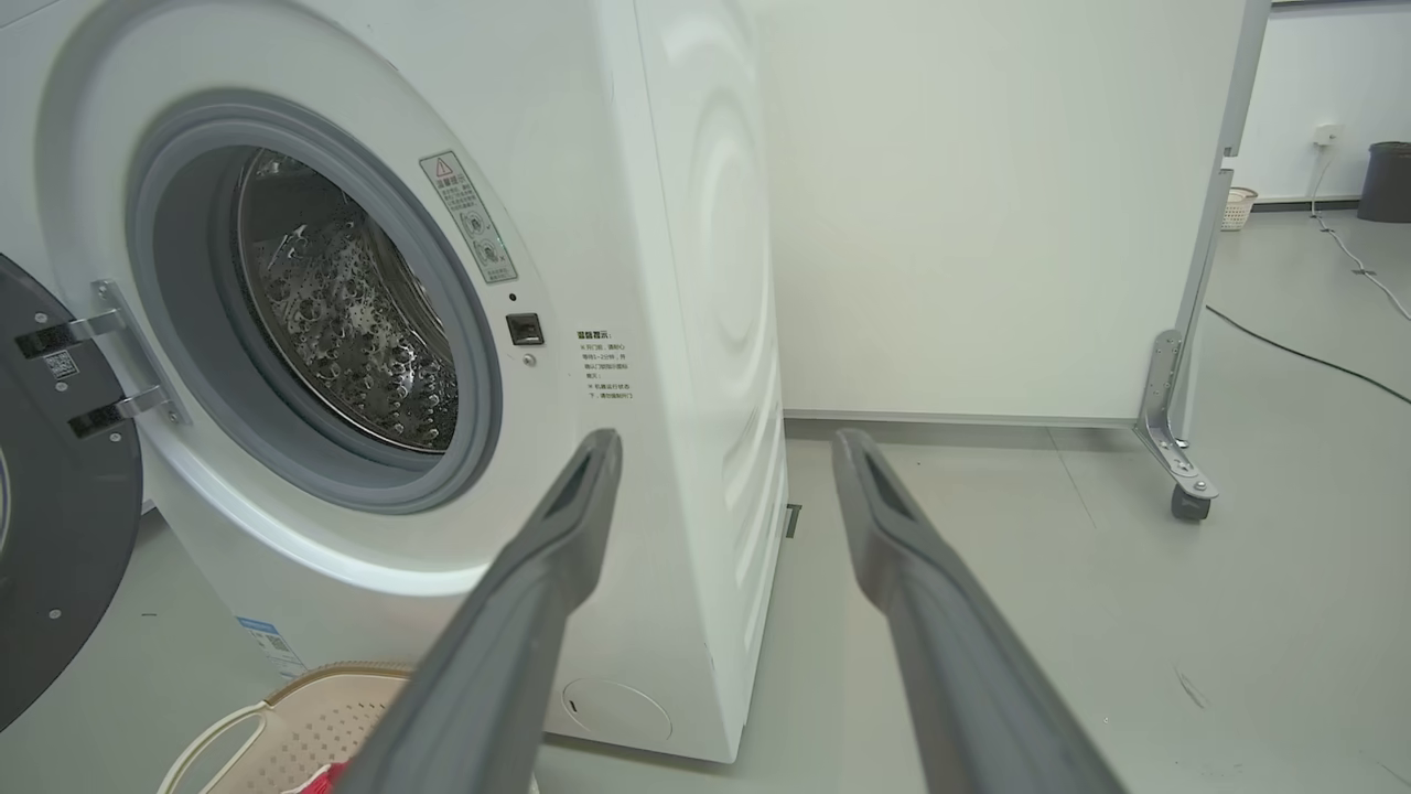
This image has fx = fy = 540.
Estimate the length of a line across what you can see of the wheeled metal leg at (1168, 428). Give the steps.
True size ≈ 24.9 cm
Endpoints: (1153, 355), (1189, 520)
Size in the image = √((1189 - 1153)² + (520 - 355)²) = 169 px
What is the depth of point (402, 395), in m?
0.516
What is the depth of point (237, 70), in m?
0.304
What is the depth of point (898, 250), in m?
0.816
